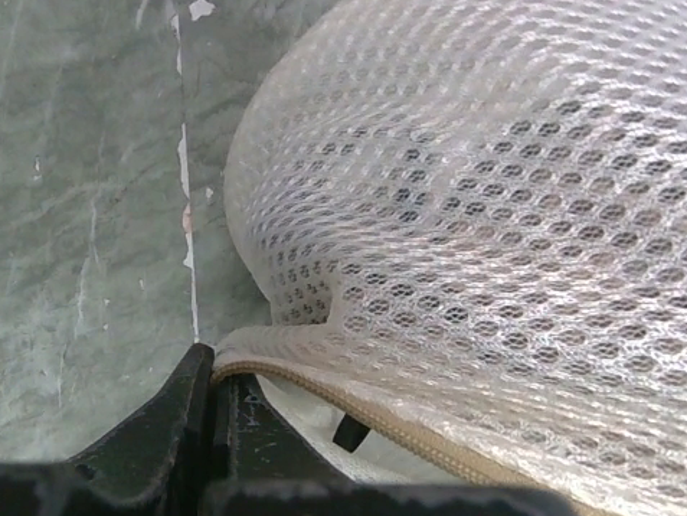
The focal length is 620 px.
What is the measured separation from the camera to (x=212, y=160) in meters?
0.215

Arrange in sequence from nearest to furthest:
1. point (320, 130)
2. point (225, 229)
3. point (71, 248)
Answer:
1. point (320, 130)
2. point (71, 248)
3. point (225, 229)

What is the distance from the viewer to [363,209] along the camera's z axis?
12.5 centimetres

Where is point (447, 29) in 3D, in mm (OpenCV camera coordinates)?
(21, -47, 134)

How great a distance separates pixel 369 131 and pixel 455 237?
0.031m

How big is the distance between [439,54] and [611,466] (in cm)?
8.3

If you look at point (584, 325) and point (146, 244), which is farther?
point (146, 244)

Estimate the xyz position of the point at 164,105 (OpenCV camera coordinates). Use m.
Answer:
(-0.059, -0.050, 0.202)

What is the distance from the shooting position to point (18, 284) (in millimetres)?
185

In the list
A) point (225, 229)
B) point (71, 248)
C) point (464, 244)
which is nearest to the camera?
point (464, 244)

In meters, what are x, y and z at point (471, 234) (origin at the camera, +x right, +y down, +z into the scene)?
(0.023, -0.004, 0.118)

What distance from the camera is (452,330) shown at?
106 mm

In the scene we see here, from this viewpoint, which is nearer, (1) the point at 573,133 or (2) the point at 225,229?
(1) the point at 573,133

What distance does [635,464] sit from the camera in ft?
0.320

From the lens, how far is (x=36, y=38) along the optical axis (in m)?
0.175

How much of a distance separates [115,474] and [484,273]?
2.73 inches

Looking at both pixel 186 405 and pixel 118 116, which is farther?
pixel 118 116

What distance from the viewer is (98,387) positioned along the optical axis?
0.682 ft

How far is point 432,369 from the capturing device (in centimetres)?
10.6

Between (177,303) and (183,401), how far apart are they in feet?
0.406

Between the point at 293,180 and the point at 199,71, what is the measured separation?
93 millimetres

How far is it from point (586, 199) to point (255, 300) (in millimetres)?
147

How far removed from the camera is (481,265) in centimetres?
11.2
